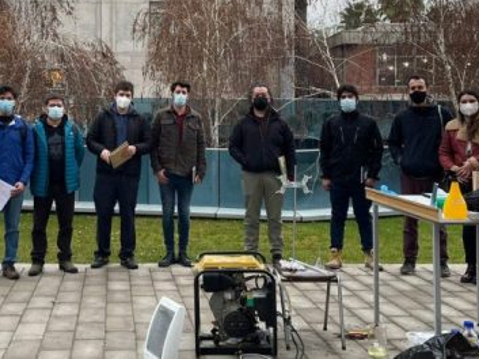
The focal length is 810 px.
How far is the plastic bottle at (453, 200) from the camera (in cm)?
527.7
